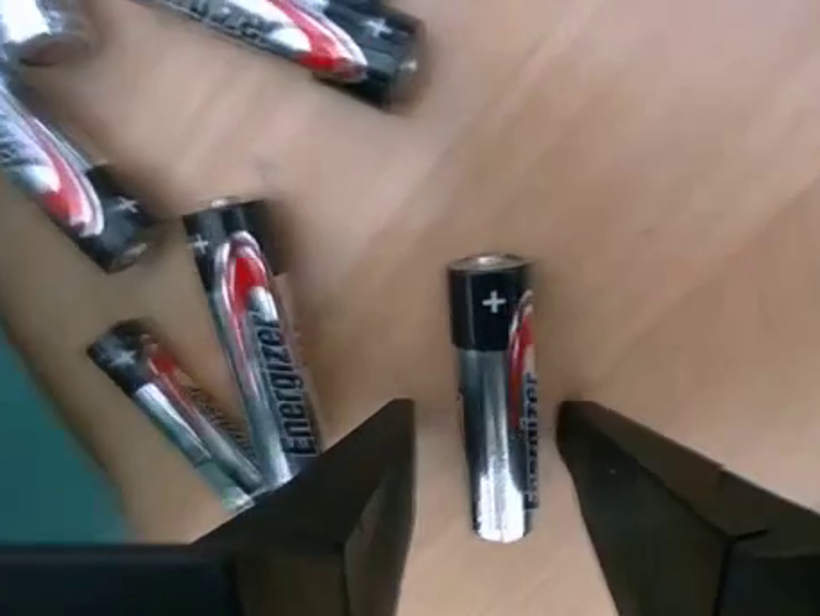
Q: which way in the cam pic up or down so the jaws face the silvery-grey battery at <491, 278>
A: up
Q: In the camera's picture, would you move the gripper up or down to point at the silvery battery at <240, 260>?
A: up
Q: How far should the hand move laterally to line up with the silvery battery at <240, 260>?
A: left by 0.042 meters
